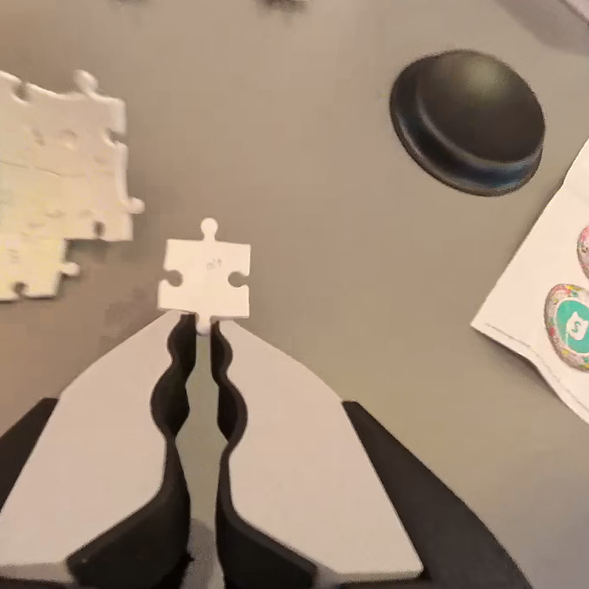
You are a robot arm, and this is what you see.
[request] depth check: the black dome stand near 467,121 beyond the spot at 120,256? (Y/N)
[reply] Y
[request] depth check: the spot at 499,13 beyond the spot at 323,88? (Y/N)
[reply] Y
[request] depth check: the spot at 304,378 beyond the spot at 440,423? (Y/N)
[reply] N
